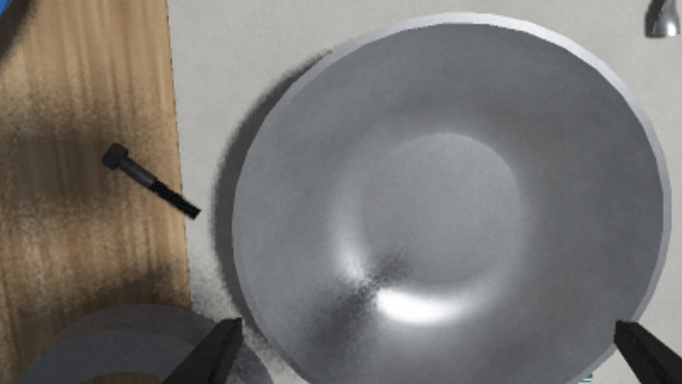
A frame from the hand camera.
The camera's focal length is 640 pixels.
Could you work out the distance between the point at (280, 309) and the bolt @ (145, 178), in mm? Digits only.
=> 72
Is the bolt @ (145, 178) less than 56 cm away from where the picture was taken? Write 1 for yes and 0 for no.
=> 1
